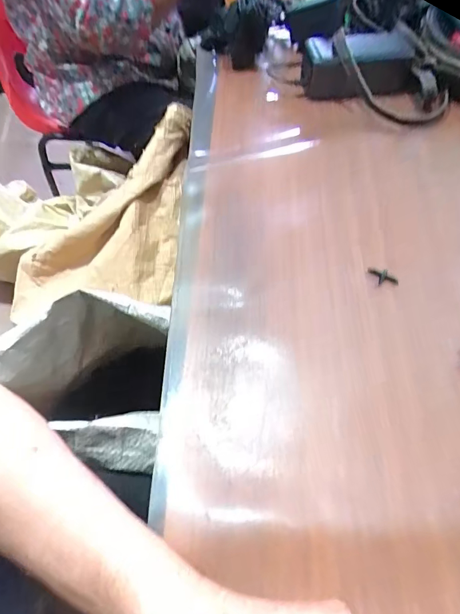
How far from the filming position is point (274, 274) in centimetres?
36.8

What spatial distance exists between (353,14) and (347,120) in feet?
0.499

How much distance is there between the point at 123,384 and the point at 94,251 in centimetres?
26.2

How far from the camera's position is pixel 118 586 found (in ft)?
0.630

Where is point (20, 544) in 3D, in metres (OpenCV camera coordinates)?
(-0.113, 0.128, 0.217)

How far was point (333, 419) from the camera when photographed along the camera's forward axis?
0.992ft

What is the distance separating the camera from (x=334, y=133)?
0.490 metres

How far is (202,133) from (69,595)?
18.49 inches

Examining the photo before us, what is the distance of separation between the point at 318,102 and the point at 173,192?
29.2cm

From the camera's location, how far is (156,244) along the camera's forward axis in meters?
0.692

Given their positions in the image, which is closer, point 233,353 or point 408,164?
point 233,353

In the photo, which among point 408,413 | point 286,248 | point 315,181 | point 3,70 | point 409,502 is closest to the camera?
point 409,502

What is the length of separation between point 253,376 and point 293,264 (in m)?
0.117

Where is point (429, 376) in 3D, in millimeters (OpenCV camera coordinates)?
(161, 56, 324)

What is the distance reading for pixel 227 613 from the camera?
187 millimetres

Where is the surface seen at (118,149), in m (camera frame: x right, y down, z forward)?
(-0.264, -0.371, 0.947)

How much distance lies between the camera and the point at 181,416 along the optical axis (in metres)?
0.299

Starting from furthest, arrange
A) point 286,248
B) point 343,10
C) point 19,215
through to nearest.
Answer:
point 19,215 > point 343,10 > point 286,248

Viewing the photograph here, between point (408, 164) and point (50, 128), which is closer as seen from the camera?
point (408, 164)

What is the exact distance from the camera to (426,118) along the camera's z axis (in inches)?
19.35

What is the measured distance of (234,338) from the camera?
333mm

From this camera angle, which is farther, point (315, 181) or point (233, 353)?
point (315, 181)

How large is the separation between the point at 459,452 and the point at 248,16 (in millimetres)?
599
